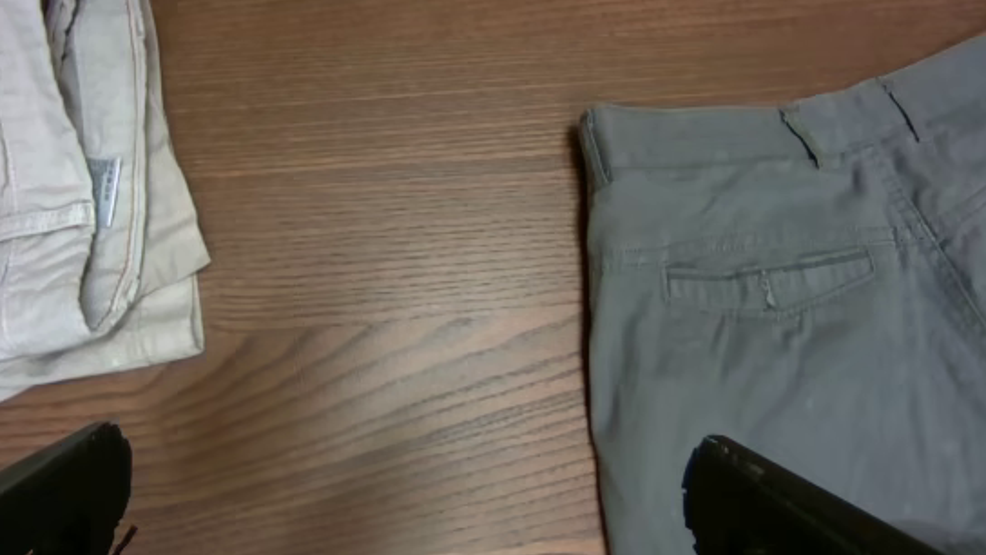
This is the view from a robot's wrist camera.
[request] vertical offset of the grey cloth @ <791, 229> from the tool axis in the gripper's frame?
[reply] Down by 75mm.
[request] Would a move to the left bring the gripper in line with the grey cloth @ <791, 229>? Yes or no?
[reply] No.
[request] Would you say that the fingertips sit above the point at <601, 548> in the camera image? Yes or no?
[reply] Yes.
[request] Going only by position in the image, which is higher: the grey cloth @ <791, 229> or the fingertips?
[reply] The grey cloth @ <791, 229>.
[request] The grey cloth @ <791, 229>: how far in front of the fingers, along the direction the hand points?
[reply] 255mm.
